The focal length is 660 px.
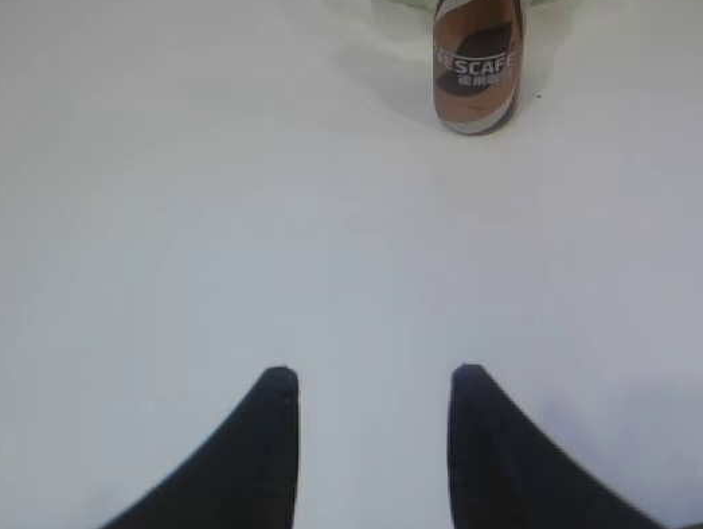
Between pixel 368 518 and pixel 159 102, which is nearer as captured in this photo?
pixel 368 518

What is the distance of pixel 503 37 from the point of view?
387 millimetres

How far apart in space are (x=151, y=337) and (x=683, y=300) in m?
0.30

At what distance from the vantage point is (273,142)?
471 millimetres

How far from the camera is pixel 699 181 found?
40.7 centimetres

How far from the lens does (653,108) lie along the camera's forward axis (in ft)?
1.46

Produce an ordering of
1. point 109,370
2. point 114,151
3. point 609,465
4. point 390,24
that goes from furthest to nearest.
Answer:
point 390,24 > point 114,151 > point 109,370 > point 609,465

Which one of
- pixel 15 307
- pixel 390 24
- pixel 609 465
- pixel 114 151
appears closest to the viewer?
pixel 609 465

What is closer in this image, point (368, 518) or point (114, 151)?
point (368, 518)

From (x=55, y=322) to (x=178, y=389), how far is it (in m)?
0.10

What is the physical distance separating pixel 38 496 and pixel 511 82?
14.09 inches

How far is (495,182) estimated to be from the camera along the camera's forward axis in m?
0.43

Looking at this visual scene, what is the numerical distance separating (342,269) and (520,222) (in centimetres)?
11.4

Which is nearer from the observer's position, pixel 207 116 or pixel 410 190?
pixel 410 190

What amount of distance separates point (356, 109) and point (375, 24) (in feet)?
0.32

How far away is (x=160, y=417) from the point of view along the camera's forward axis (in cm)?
36.2

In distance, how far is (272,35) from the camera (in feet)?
1.77

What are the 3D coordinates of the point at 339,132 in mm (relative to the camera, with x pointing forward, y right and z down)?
(469, -9, -94)

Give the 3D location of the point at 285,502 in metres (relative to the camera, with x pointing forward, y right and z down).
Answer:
(0.109, -0.011, 0.038)

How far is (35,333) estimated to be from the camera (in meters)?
0.40

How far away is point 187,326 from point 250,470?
1.045 feet

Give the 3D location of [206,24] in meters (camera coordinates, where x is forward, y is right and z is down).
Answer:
(0.560, -0.124, -0.204)

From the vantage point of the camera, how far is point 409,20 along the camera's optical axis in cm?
53.0
